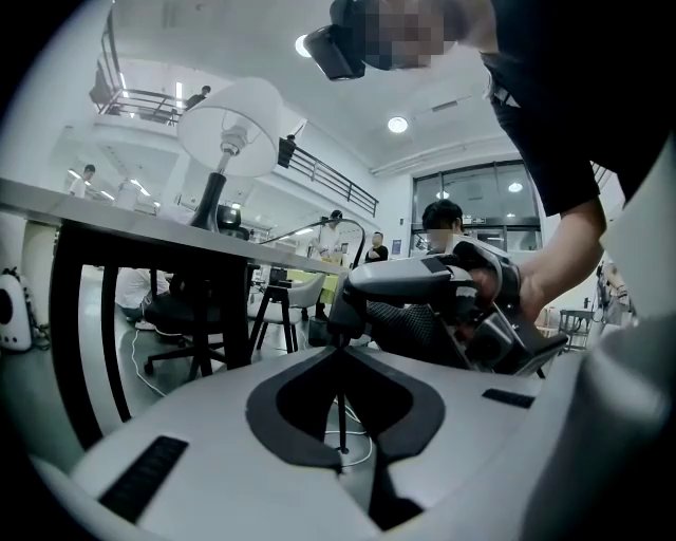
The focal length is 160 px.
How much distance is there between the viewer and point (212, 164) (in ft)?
0.91

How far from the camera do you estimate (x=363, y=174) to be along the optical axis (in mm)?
4806

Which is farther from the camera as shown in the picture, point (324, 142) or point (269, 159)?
point (324, 142)

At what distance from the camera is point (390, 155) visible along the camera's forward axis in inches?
180.42

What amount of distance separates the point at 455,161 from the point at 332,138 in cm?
359.5

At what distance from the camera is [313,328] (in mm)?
1823

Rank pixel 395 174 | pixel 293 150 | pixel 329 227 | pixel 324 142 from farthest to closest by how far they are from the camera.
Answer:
pixel 395 174 > pixel 324 142 > pixel 293 150 > pixel 329 227

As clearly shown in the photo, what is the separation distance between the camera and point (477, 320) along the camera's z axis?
0.368 feet

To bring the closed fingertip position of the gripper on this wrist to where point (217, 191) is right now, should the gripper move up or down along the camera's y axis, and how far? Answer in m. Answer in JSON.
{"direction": "up", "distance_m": 0.198}

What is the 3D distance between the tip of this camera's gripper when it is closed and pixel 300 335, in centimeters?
187.9

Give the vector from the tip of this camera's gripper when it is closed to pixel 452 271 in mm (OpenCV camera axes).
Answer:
(85, -54, 6)

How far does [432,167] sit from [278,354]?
18.676 feet

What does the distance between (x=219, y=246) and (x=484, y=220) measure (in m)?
4.92

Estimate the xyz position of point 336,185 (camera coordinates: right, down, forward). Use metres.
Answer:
(-0.079, -2.403, 4.113)

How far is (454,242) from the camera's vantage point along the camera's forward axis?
0.439 ft

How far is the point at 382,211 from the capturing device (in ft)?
16.57

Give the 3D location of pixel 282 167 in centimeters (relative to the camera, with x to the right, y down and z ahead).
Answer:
(-117.6, -217.6, 288.0)

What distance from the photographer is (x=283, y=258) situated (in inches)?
7.12

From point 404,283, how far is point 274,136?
325 mm

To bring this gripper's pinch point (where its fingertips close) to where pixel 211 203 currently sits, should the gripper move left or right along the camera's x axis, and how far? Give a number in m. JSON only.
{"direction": "left", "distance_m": 0.232}

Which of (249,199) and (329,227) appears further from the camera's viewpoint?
(249,199)

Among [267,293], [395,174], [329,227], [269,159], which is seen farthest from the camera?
[395,174]

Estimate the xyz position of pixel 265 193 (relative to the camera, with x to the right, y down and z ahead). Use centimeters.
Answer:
(-165.8, -176.8, 322.0)

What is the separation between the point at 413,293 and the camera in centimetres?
10.6

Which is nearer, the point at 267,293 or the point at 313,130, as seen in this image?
the point at 267,293

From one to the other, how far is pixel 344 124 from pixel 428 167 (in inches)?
108.58

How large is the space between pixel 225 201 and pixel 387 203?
4.84 meters
